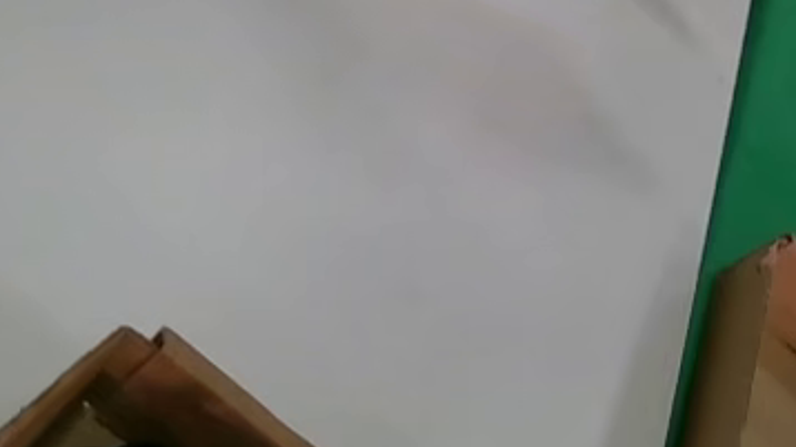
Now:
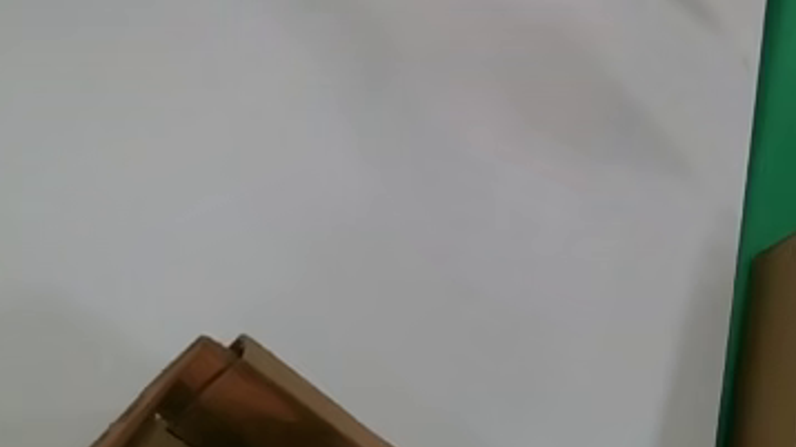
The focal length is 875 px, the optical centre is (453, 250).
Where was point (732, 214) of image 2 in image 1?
[696, 229]
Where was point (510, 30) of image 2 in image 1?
[479, 38]
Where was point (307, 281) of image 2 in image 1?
[251, 278]
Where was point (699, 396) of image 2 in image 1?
[649, 409]
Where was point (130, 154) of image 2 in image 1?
[77, 146]
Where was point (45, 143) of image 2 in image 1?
out of view
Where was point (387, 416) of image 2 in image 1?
[324, 415]
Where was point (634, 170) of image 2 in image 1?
[598, 181]
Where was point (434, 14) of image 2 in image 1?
[402, 20]
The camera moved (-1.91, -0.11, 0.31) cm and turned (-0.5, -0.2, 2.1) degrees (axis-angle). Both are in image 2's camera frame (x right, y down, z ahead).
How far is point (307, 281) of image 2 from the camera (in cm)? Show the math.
Match in image 1: (251, 278)
Lens distortion: small
Without the rotation = (251, 278) rotated by (0.5, 0.2, -2.1) degrees = (255, 278)
Disparity in x = 255 - 307 = -52 px
Pixels from centre = 255 - 453 = -198 px
Depth = (focal length * move right - pixels from centre * move ahead) / disparity = (875 * (-1.91) - (-198) * 0.31) / (-52) = (-1671.25 - (-61.38)) / (-52) = -1609.87 / (-52) = 31.0 cm
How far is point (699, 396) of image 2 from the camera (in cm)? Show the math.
Match in image 1: (649, 409)
Lens distortion: small
Without the rotation = (649, 409) rotated by (0.5, 0.2, -2.1) degrees = (657, 394)
Disparity in x = 657 - 699 = -42 px
Pixels from centre = 657 - 453 = 204 px
Depth = (focal length * move right - pixels from centre * move ahead) / disparity = (875 * (-1.91) - 204 * 0.31) / (-42) = (-1671.25 - 63.24) / (-42) = -1734.49 / (-42) = 41.3 cm
